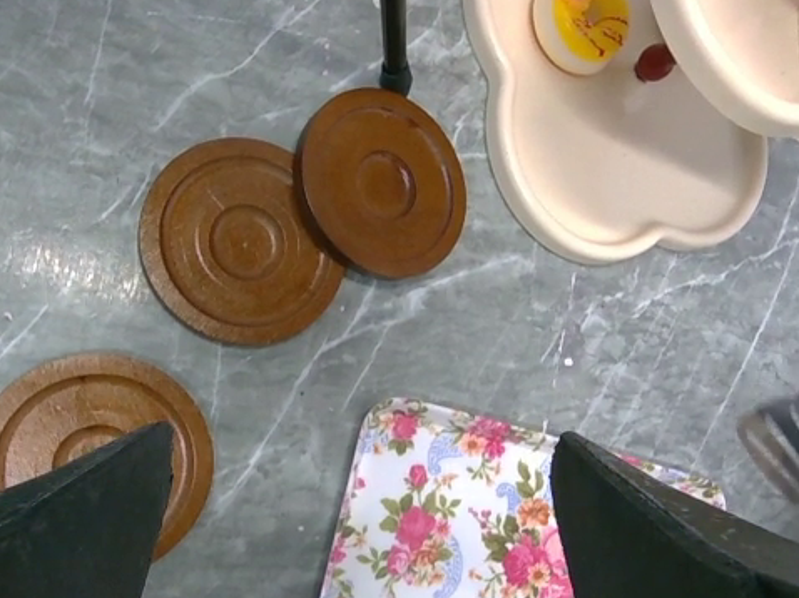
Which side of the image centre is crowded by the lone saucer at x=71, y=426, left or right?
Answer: left
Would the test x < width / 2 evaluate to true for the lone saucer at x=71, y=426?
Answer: yes
